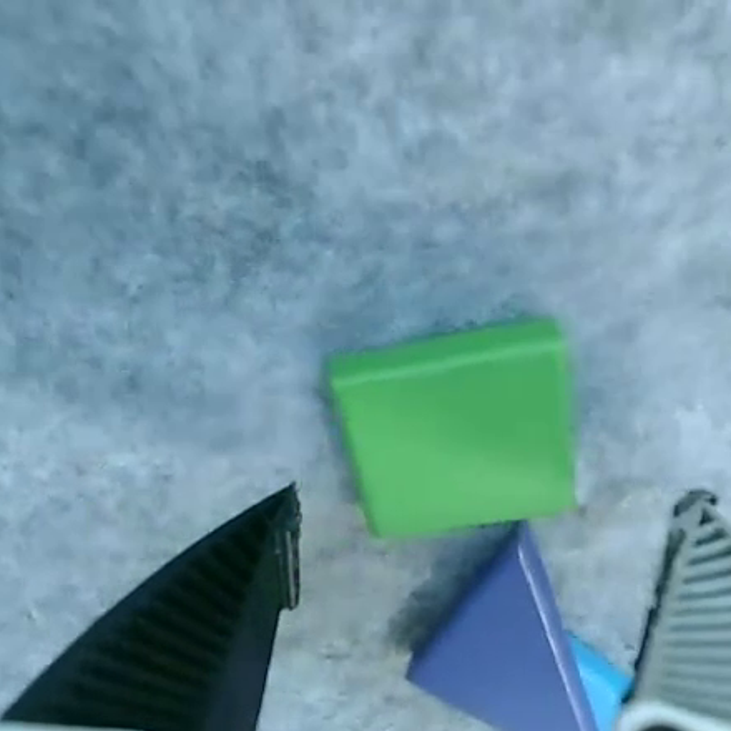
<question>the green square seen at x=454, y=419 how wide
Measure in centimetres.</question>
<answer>3.4 cm</answer>
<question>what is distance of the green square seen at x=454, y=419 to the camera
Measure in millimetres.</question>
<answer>114 mm</answer>
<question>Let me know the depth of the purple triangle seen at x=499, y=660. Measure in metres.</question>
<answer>0.148 m</answer>
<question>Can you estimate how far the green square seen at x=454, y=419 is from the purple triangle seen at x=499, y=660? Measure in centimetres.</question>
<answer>6.1 cm</answer>
